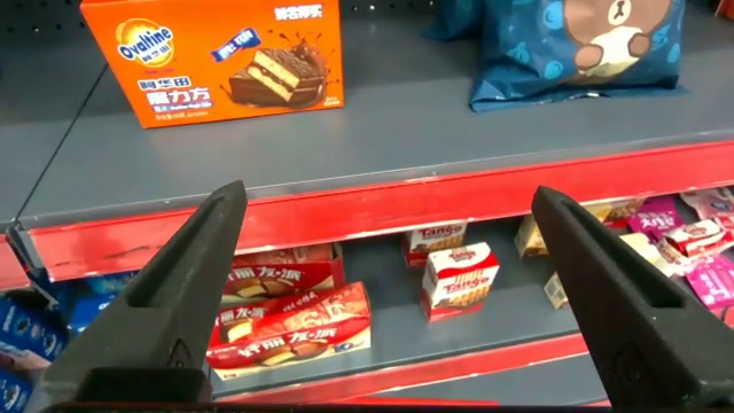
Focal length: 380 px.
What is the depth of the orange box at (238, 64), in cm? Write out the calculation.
Physical span: about 18.3 cm
Edge pixels: (109, 64), (341, 64)
Span in the image = 341 - 109 = 232 px
Depth = focal length * physical span / span in the image = 380 * 18.3 / 232 = 30.0 cm
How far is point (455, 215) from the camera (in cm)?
30.8
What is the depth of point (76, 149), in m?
0.31
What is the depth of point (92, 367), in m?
0.06
